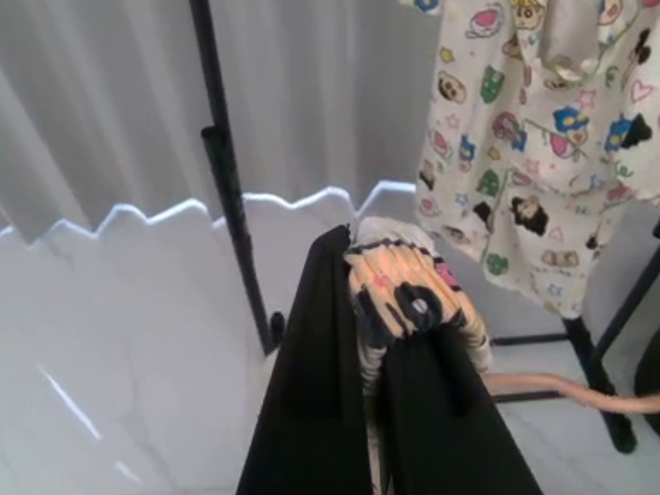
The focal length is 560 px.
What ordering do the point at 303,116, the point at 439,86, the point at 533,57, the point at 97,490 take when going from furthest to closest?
the point at 303,116
the point at 97,490
the point at 439,86
the point at 533,57

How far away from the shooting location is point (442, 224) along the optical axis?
3.164 ft

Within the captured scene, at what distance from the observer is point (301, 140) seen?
146.6cm

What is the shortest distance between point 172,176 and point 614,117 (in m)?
1.152

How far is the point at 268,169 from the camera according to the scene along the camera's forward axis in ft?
5.026

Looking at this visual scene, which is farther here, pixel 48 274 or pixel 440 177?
pixel 48 274

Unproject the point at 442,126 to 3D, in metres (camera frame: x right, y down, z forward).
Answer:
(0.171, -0.184, 0.857)

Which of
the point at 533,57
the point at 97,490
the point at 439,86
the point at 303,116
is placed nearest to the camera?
the point at 533,57

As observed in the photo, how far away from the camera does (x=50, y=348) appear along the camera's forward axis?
1.314m

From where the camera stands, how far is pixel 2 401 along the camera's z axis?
1222mm

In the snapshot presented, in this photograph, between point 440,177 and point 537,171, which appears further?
point 440,177

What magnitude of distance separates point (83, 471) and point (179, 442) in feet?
0.670

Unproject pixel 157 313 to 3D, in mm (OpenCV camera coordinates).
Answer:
(-434, 167, 1375)

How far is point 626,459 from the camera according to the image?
44.78 inches

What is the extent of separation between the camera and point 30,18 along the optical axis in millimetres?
1136

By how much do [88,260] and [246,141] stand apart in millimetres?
537

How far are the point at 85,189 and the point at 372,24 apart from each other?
853 mm

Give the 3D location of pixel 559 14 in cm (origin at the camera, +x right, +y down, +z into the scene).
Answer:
(25.5, -25.9, 63.0)

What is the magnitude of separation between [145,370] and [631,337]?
3.709ft

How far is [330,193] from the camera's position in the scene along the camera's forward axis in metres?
1.621

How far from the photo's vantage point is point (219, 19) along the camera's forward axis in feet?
3.906

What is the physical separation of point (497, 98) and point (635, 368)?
2.685 feet
